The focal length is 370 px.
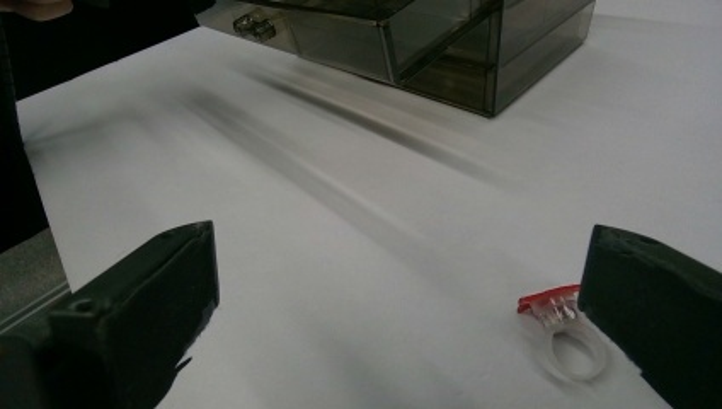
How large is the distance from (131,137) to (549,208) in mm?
343

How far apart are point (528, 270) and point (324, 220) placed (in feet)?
0.356

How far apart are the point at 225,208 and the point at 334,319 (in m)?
0.114

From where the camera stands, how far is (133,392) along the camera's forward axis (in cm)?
5.6

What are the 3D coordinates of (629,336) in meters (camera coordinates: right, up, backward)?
(0.056, -0.028, -0.077)

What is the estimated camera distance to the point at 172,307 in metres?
0.065

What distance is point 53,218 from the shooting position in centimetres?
26.4

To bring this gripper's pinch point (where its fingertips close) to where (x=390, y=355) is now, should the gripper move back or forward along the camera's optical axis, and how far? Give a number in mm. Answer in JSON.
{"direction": "forward", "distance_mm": 38}

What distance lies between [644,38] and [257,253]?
1.082ft

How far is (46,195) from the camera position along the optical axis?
291 millimetres

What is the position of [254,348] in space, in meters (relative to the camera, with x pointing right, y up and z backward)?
(-0.047, -0.064, -0.164)

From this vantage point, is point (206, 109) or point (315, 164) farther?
point (206, 109)

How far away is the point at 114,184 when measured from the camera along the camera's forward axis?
283 millimetres

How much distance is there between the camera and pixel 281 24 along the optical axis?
0.679 feet

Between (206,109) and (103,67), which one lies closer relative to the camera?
(206,109)

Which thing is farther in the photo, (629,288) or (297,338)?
(297,338)

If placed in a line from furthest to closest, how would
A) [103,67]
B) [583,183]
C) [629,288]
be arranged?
[103,67] → [583,183] → [629,288]

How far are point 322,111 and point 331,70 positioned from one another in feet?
0.238

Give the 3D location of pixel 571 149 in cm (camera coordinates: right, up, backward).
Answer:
(12.2, 3.2, -21.3)

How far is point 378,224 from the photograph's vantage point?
0.202 meters

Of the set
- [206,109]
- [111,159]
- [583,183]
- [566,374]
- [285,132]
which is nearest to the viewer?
[566,374]

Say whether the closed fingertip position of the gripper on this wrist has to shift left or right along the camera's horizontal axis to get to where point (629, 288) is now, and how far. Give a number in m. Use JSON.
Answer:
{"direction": "right", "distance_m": 0.046}

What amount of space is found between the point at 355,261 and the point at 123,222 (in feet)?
0.553

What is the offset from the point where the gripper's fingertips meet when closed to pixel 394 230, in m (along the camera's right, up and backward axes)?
(0.009, -0.008, -0.084)

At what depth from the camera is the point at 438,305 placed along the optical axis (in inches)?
6.34

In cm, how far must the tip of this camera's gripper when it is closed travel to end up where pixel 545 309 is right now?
7.4

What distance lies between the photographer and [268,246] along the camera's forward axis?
0.206 meters
